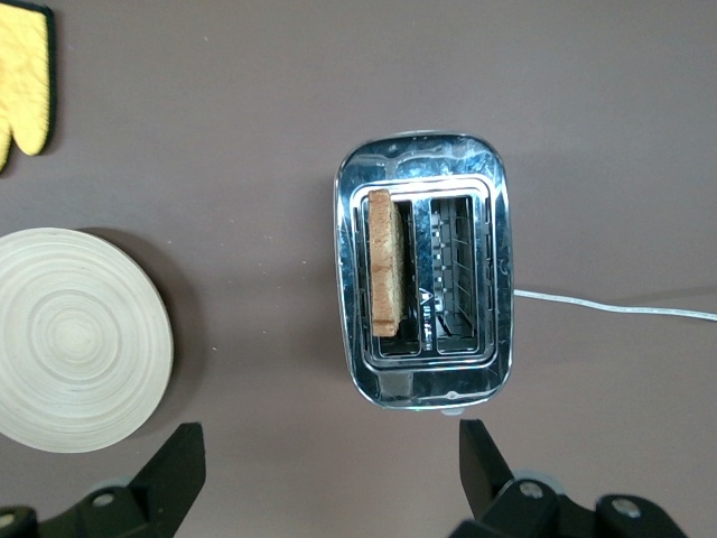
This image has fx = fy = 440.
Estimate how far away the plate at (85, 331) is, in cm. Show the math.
Actual size ≈ 29.9 cm
Edges: (86, 233), (86, 451)
Size in pixels = 451 - 233 = 218 px
Depth = focal length * actual size / size in pixels = 440 * 29.9 / 218 = 60.3 cm
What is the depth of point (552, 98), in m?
0.525
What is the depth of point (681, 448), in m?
0.570
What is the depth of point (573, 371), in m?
0.566
